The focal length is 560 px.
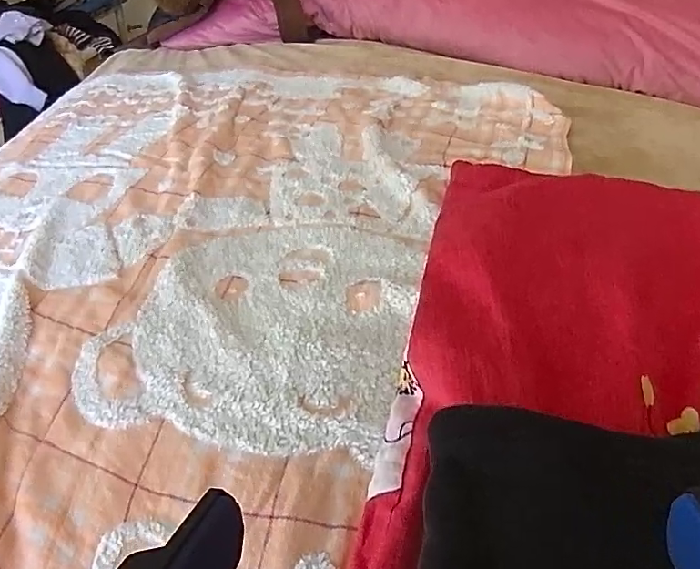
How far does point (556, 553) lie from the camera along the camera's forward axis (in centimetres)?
17.3

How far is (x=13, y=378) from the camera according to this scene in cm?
31.0

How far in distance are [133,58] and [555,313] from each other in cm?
84.6

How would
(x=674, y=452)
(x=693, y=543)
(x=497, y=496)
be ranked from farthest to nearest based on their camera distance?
(x=674, y=452) → (x=497, y=496) → (x=693, y=543)

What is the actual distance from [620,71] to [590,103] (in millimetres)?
72

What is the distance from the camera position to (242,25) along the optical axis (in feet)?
2.647

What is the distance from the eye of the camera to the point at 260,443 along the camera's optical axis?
0.882 ft

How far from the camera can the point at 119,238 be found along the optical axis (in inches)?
16.42

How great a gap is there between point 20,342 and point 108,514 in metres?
0.156

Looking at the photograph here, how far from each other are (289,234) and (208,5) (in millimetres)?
600

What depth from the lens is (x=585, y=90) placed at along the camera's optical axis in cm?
60.4

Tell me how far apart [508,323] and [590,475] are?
99 millimetres

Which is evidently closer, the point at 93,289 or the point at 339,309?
the point at 339,309

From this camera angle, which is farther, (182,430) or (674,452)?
(182,430)

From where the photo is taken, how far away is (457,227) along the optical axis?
0.350 meters

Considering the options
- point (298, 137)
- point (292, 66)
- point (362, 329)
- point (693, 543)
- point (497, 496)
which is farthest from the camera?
point (292, 66)

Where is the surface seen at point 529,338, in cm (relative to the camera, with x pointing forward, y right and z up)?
(27.1, 9.0, -2.6)

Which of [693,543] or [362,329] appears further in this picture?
[362,329]

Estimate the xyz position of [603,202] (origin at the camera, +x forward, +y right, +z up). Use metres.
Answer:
(0.374, 0.181, 0.063)

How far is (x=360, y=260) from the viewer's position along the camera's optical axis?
36.8cm

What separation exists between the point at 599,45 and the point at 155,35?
702 mm

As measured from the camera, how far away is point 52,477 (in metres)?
0.258

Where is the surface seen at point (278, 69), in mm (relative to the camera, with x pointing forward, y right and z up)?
(697, -102, 281)
